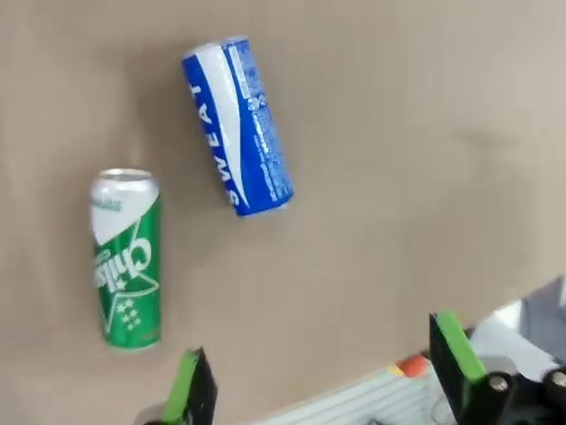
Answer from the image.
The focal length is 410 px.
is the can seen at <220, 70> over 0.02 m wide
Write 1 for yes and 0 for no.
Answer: 1
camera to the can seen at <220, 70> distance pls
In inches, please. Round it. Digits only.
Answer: 11
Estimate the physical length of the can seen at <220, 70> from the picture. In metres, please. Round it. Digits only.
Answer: 0.13
